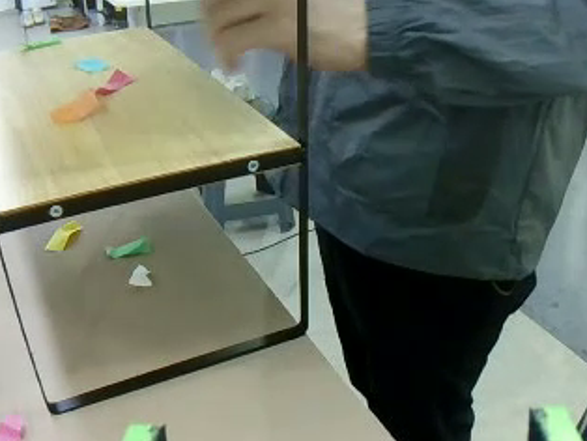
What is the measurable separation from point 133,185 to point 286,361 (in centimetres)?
18.5

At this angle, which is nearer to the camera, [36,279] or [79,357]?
[79,357]

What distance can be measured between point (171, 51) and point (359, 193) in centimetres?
23.8

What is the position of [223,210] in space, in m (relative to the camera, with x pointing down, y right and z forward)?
(-0.036, -0.244, 2.342)

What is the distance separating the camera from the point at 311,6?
1.484 ft

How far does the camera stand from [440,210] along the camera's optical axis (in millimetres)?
625

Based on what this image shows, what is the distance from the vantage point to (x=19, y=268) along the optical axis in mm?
617

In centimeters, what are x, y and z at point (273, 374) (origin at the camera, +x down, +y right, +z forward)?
(11.4, -1.5, 49.3)

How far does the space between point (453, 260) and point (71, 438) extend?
15.35 inches

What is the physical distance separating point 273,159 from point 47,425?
9.62 inches

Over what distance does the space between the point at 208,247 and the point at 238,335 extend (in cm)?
13.6

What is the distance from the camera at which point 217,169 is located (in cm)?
43.0

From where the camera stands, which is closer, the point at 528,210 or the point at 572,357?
the point at 528,210

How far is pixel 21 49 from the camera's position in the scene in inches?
27.23

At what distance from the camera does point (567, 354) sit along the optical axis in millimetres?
1678

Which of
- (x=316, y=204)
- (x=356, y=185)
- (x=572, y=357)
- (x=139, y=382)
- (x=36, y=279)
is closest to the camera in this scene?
(x=139, y=382)

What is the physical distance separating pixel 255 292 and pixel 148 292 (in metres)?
0.094

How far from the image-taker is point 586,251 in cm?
215.8

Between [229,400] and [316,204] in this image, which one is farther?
[316,204]

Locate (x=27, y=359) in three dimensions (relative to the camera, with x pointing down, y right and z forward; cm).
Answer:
(10.9, -21.2, 50.1)

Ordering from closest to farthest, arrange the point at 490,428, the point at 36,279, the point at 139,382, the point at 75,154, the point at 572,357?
the point at 75,154
the point at 139,382
the point at 36,279
the point at 490,428
the point at 572,357

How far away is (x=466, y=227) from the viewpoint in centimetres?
62.3

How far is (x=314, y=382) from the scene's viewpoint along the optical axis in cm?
48.5
